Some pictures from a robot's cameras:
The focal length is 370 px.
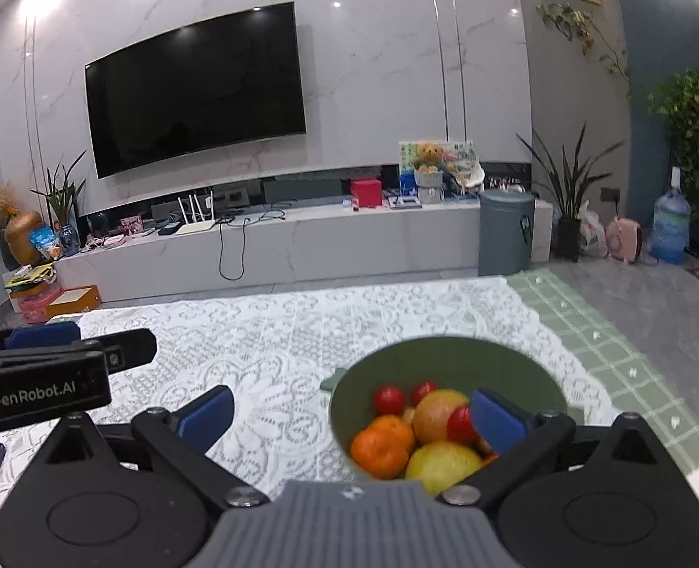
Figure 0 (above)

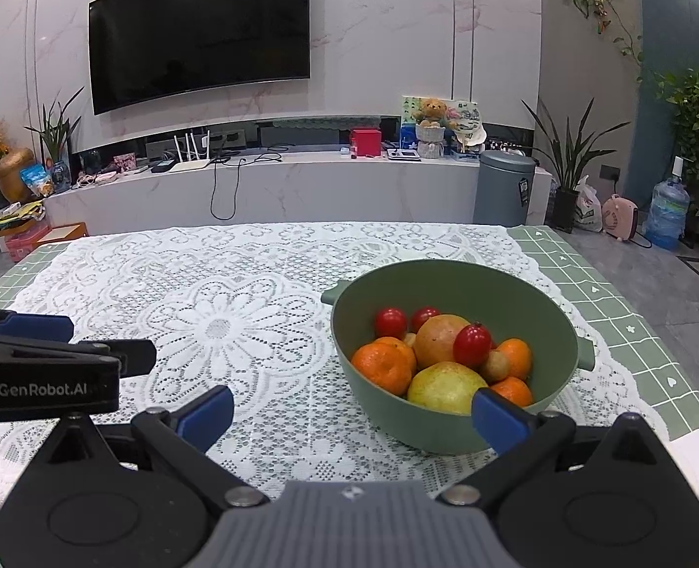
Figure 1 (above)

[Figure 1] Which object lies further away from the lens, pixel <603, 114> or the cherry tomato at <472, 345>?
pixel <603, 114>
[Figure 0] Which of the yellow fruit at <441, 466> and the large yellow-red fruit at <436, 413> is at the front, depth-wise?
yellow fruit
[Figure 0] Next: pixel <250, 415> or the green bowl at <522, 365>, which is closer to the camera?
green bowl at <522, 365>
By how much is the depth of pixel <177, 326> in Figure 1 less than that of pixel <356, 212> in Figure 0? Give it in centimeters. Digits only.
130.2
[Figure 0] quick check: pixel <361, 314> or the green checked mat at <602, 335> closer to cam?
green checked mat at <602, 335>
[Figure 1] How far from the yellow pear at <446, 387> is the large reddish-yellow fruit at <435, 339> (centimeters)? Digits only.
6.1
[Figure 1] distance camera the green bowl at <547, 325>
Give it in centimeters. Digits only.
29.1
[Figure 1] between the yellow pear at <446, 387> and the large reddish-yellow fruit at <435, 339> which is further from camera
large reddish-yellow fruit
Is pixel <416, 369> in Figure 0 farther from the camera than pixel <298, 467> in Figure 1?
yes
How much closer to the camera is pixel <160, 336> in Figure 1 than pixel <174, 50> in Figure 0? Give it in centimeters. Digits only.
105.2
